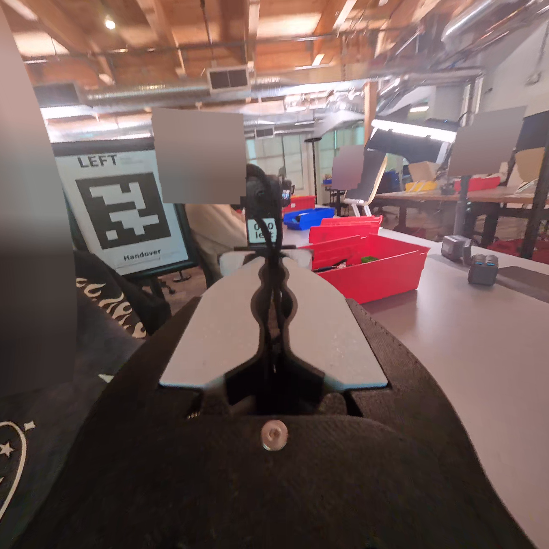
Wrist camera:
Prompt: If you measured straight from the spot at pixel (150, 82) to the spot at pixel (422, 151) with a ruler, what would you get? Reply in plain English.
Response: I get 4.940 m.

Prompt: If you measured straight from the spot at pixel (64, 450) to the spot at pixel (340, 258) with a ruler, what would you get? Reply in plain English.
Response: I get 0.652 m.

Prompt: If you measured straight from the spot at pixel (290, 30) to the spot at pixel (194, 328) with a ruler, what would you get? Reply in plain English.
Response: I get 5.753 m.

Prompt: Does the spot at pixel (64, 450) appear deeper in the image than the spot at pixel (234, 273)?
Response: yep

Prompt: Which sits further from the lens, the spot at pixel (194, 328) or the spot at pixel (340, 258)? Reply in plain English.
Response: The spot at pixel (340, 258) is further.

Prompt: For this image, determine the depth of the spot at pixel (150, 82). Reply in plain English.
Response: About 3.916 m.

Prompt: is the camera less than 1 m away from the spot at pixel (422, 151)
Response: yep

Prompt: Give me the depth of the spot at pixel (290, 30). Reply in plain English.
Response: Somewhere near 4.003 m.

